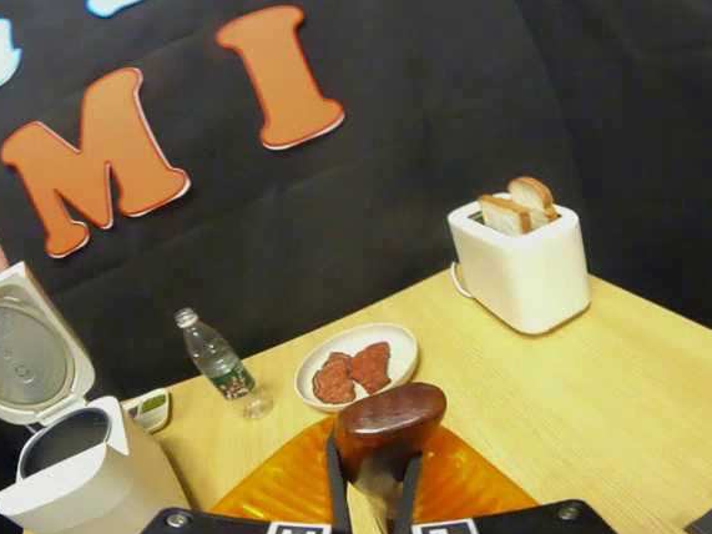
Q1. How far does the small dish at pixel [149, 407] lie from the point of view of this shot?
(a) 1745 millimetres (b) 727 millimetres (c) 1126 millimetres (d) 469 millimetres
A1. (b)

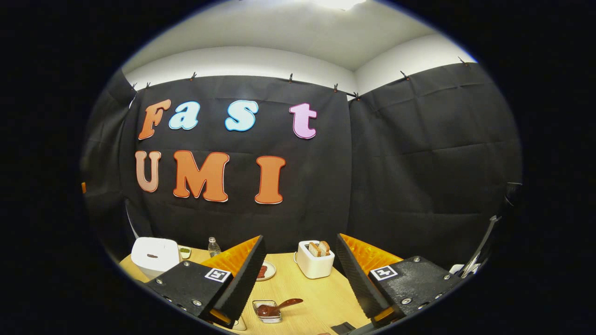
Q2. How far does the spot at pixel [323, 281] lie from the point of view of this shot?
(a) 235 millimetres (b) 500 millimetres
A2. (b)

